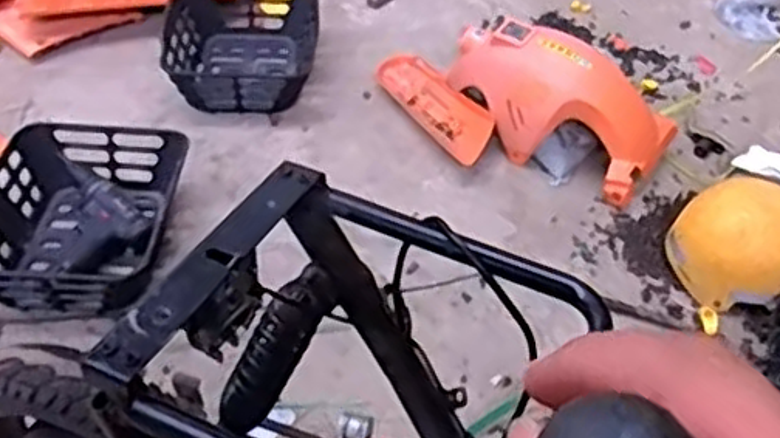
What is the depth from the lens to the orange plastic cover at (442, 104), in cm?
180.9
